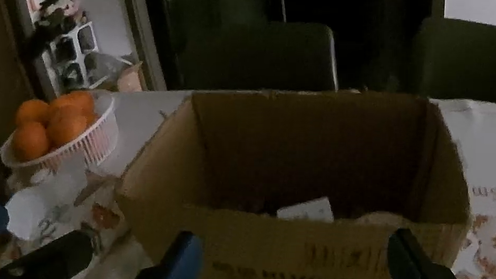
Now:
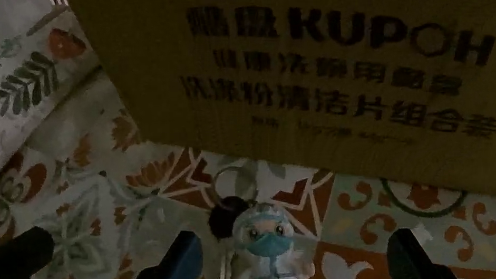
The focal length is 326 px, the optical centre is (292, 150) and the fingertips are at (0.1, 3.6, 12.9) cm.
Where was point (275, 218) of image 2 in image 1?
out of view
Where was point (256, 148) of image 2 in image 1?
out of view
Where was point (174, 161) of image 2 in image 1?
out of view
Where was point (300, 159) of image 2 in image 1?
out of view
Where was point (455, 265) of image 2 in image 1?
out of view
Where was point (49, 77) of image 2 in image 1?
[96, 241]
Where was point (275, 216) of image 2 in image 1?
out of view
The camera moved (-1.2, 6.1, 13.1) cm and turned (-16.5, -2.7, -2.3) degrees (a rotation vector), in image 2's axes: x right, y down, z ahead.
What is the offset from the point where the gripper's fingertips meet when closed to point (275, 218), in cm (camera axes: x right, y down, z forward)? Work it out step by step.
Match in image 1: out of view, so can't triangulate
Depth ≈ 12.9 cm
Right of the camera = (x - centre x) × depth / focal length = (275 - 292) × 12.9 / 326 = -0.7 cm
Down from the camera = (y - centre y) × depth / focal length = (218 - 150) × 12.9 / 326 = 2.7 cm
Offset = (right, down, depth) - fingertips = (-0.7, 2.7, 12.9) - (0.1, 3.6, 12.9) = (-0.8, -0.9, 0.0) cm
Would closing now pinch that exact spot? yes
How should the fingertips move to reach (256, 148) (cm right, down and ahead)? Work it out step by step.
Match in image 1: out of view, so can't triangulate
Depth ≈ 16.7 cm
Right of the camera = (x - centre x) × depth / focal length = (256 - 292) × 16.7 / 326 = -1.8 cm
Down from the camera = (y - centre y) × depth / focal length = (148 - 150) × 16.7 / 326 = -0.1 cm
Offset = (right, down, depth) - fingertips = (-1.8, -0.1, 16.7) - (0.1, 3.6, 12.9) = (-1.9, -3.7, 3.8) cm
Would closing now pinch that exact spot? no
